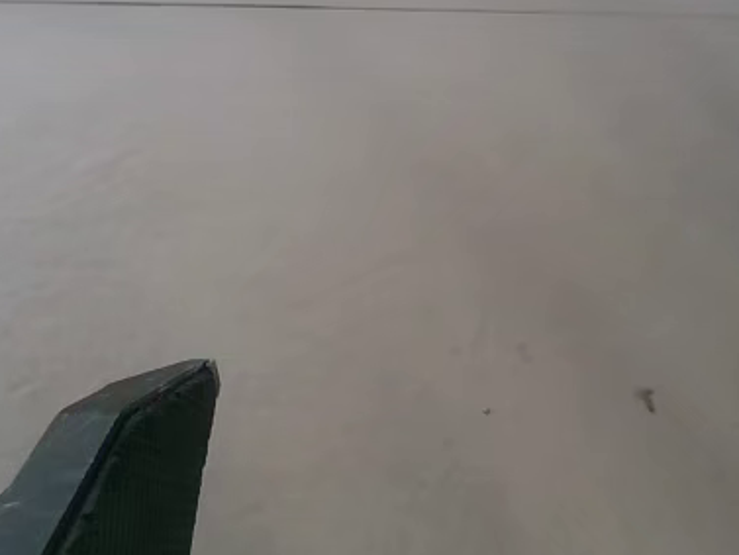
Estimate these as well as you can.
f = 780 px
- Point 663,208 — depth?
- About 28.2cm.
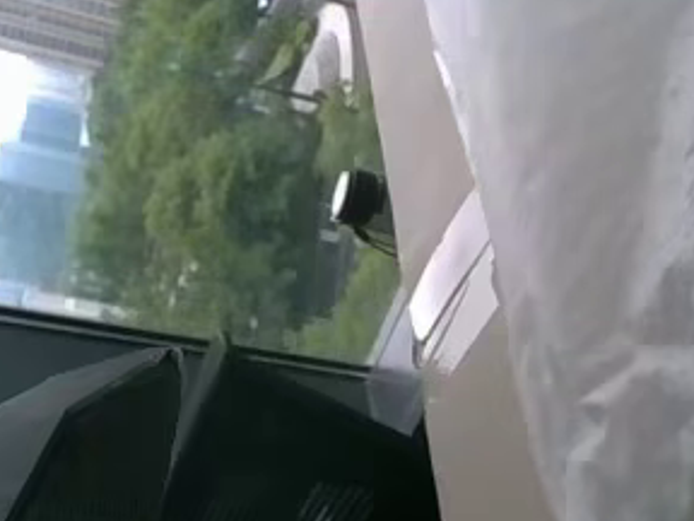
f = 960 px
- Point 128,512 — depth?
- About 8.5cm.
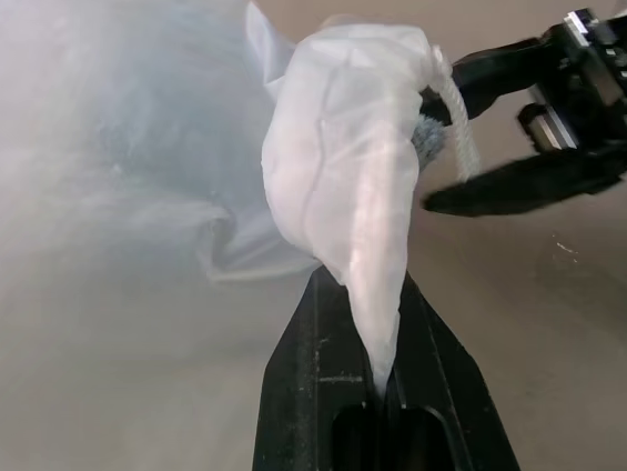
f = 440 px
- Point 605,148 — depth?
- About 16.2cm.
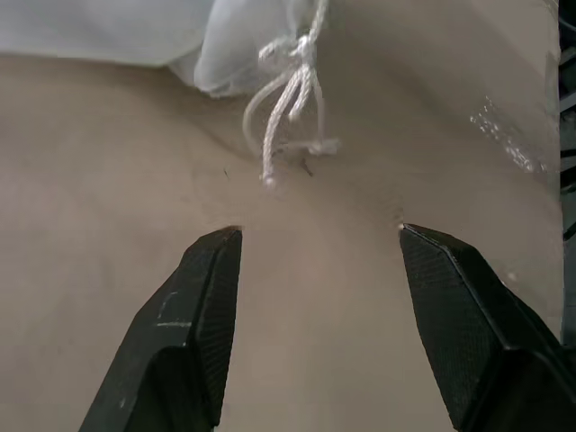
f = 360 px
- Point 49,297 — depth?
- About 10.3cm.
